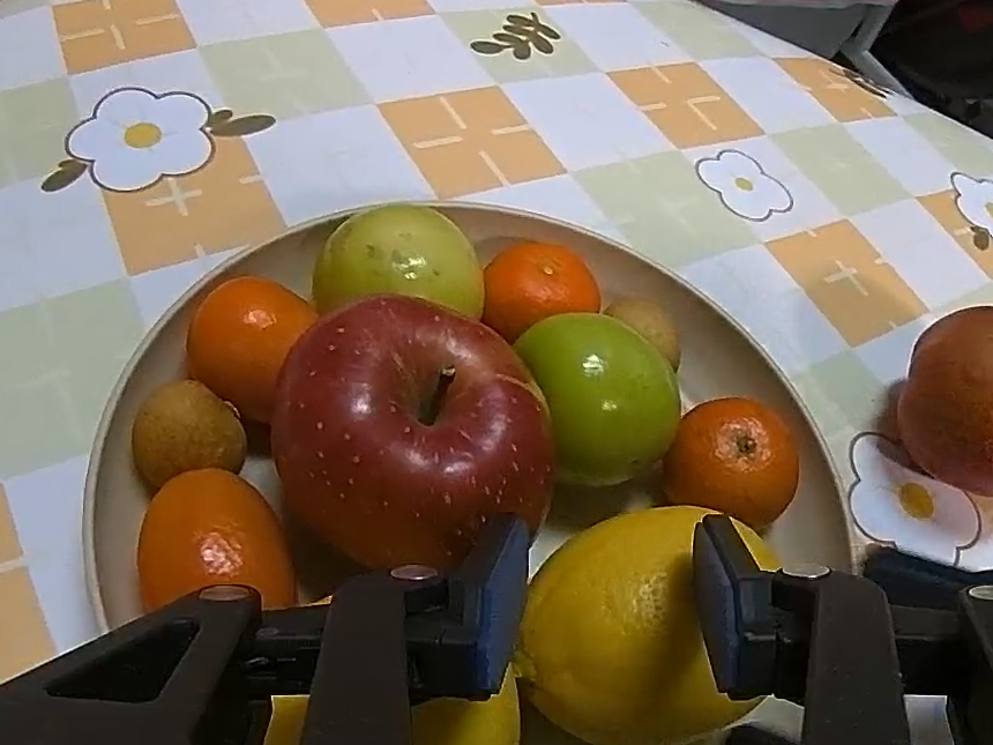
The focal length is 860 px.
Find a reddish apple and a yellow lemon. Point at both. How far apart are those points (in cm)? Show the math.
Reddish apple: pixel (411, 423), depth ~ 16.6 cm
Yellow lemon: pixel (610, 662), depth ~ 14.9 cm
Difference across the image ~ 5.8 cm
Depth difference = 16.6 - 14.9 = 1.7 cm
Straight-line distance = sqrt(difference across the image**2 + depth difference**2) = sqrt(5.8**2 + 1.7**2) = 6.0 cm
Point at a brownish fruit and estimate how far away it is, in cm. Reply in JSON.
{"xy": [982, 412], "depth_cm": 24.9}
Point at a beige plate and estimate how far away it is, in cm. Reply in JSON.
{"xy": [719, 365], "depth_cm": 25.9}
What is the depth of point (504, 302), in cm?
23.6
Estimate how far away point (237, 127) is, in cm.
28.0
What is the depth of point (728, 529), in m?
0.146
